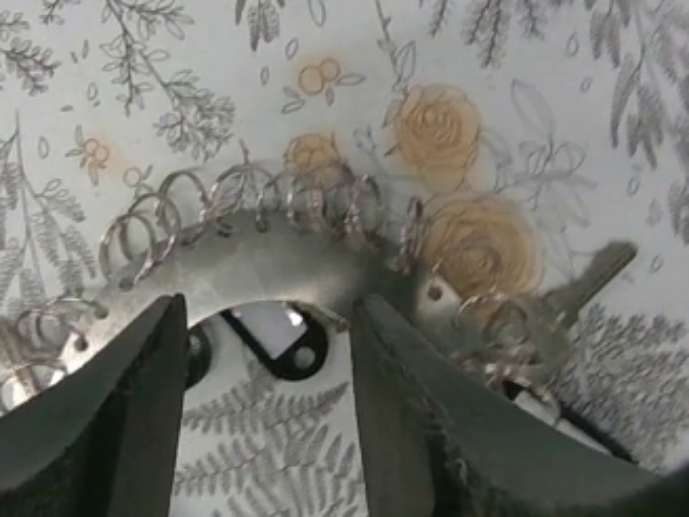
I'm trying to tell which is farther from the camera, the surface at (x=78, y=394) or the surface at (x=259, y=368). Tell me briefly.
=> That's the surface at (x=259, y=368).
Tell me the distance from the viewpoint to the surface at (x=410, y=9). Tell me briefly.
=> Depth: 258 millimetres.
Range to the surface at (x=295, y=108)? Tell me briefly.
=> Approximately 256 millimetres.
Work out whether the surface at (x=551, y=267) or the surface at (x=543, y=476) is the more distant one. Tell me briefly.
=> My answer is the surface at (x=551, y=267).
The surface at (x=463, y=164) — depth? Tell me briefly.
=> Its depth is about 258 millimetres.
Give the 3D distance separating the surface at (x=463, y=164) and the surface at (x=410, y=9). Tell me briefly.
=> 52 millimetres
